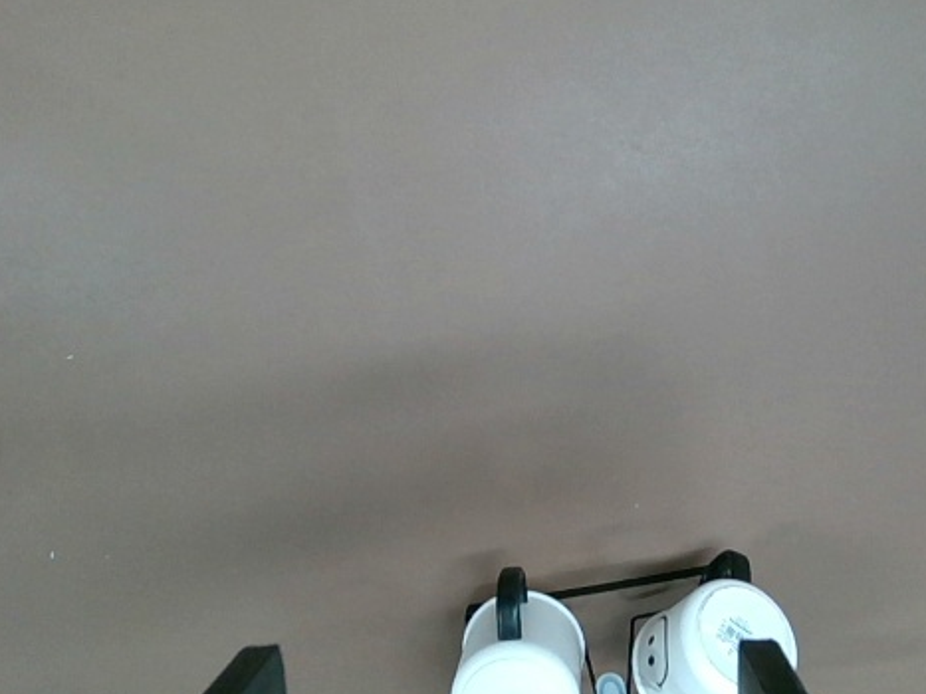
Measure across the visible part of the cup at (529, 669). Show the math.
Physical size ≈ 7.8 cm
Opposite edges: (463, 655), (579, 680)
Size in the image = √((579 − 463)² + (680 − 655)²) = 119 px
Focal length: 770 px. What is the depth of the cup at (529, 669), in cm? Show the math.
Distance = focal length × physical size / size in the image = 770 × 7.8 / 119 = 50.5 cm
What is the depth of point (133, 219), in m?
0.59
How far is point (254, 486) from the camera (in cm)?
63.3
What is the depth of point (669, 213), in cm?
59.2
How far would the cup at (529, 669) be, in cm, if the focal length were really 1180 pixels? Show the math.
Distance = focal length × physical size / size in the image = 1180 × 7.8 / 119 = 77.3 cm
